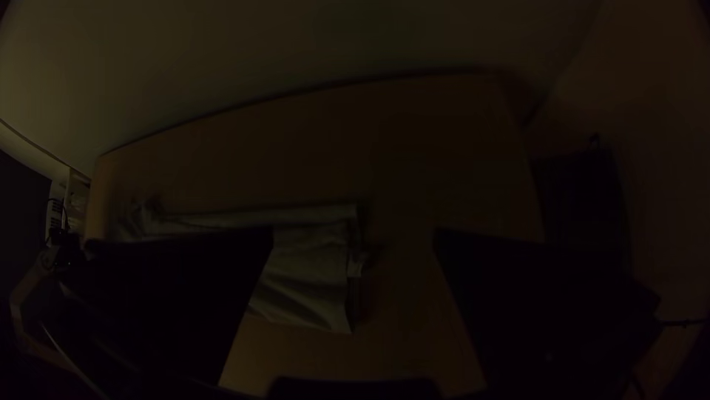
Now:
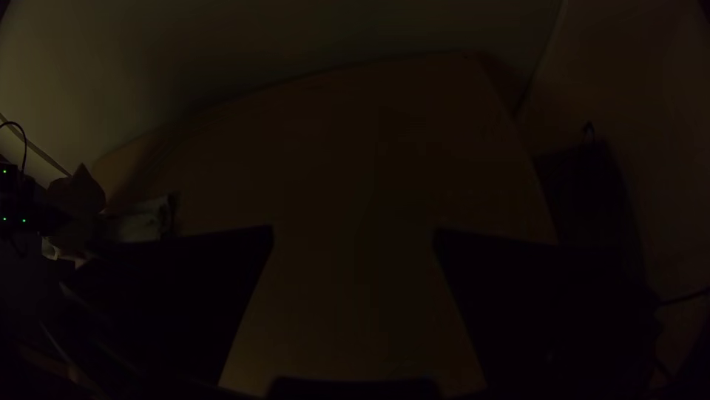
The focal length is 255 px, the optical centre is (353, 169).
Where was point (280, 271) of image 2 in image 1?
[298, 295]
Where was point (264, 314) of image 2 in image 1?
[283, 332]
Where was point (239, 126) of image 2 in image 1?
[250, 140]
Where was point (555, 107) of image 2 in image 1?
[565, 120]
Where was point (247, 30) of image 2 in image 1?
[257, 40]
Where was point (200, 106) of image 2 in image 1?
[206, 110]
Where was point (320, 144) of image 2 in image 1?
[336, 171]
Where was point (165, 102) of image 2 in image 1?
[169, 106]
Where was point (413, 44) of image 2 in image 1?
[434, 59]
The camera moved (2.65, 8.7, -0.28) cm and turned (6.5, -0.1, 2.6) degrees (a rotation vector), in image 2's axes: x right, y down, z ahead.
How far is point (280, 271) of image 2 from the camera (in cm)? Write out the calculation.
In image 1: (298, 295)
Lens distortion: too large to triangulate
Estimated depth ≈ 30.9 cm
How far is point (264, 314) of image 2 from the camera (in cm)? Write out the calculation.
In image 1: (283, 332)
Lens distortion: too large to triangulate
Estimated depth ≈ 28.6 cm
